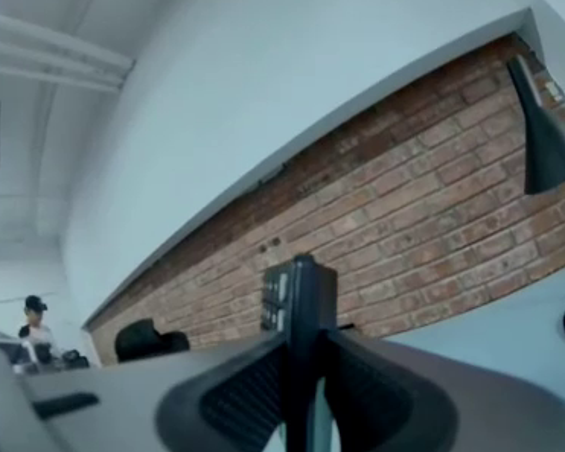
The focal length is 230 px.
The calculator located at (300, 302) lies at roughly 9.6 cm from the camera.
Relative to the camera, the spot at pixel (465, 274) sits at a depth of 49.3 cm.
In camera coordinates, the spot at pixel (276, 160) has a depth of 70.7 cm.
